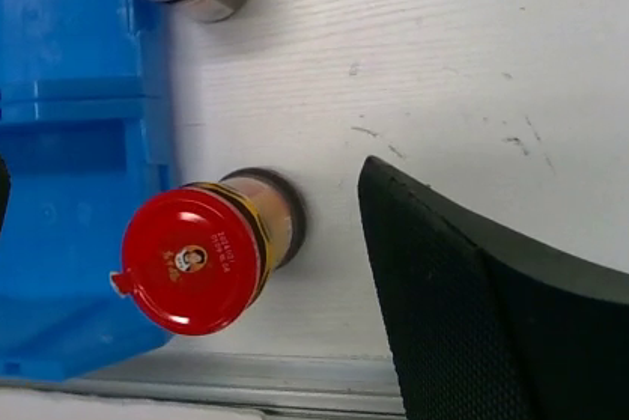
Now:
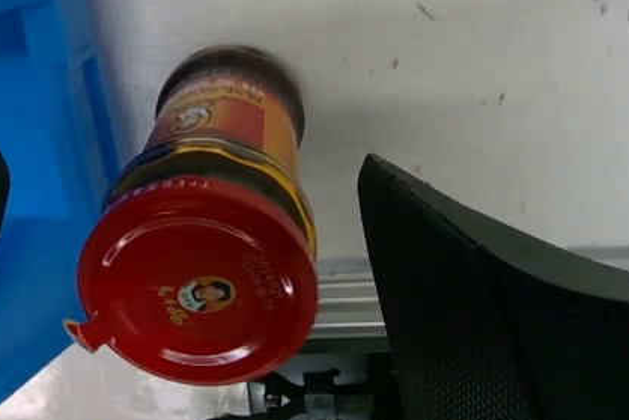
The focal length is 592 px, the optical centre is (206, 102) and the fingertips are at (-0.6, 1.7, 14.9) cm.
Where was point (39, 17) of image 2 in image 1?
[134, 127]
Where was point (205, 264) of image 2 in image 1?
[191, 236]
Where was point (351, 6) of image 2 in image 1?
[341, 145]
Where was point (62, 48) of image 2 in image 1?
[144, 148]
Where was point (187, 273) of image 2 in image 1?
[182, 242]
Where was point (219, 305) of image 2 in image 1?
[197, 266]
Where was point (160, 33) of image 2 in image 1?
[213, 159]
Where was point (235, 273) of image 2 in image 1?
[208, 243]
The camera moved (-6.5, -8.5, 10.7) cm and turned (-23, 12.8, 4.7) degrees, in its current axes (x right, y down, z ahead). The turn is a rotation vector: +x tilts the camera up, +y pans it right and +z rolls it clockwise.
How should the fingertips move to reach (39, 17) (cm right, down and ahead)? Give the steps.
In image 1: (134, 127)
Lens distortion: small
With the camera's turn undone = (134, 127) rotated by (23, -12.8, -4.7) degrees = (-26, -114)
Disparity in y = -114 − 17 = -131 px
Pixels from centre = -114 − 102 = -216 px
Depth = (focal length × move down − pixels from centre × move ahead) / disparity = (592 × (-8.5) − (-216) × 10.7) / (-131) = (-5032 − (-2311.2)) / (-131) = -2720.8 / (-131) = 20.8 cm
Right of the camera = (x − centre x) × depth / focal length = (39 − 206) × 20.8 / 592 = -5.9 cm
Down from the camera = (y − centre y) × depth / focal length = (17 − 102) × 20.8 / 592 = -3.0 cm
From the fingertips = (right, down, depth) − fingertips = (-5.9, -3.0, 20.8) − (-0.6, 1.7, 14.9) = (-5.3, -4.7, 5.9) cm
Is that point where the fingertips would close? no
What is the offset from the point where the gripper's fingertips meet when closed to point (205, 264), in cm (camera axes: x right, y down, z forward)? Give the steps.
In image 1: (191, 236)
Lens distortion: small
With the camera's turn undone = (191, 236) rotated by (23, -12.8, -4.7) degrees = (56, 1)
Disparity in y = 1 − 264 = -263 px
Pixels from centre = 1 − 102 = -101 px
Depth = (focal length × move down − pixels from centre × move ahead) / disparity = (592 × (-8.5) − (-101) × 10.7) / (-263) = (-5032 − (-1080.7)) / (-263) = -3951.3 / (-263) = 15.0 cm
Right of the camera = (x − centre x) × depth / focal length = (205 − 206) × 15.0 / 592 = 0.0 cm
Down from the camera = (y − centre y) × depth / focal length = (264 − 102) × 15.0 / 592 = 4.1 cm
From the fingertips = (right, down, depth) − fingertips = (0.0, 4.1, 15.0) − (-0.6, 1.7, 14.9) = (0.6, 2.4, 0.1) cm
Is that point where the fingertips would close? maybe
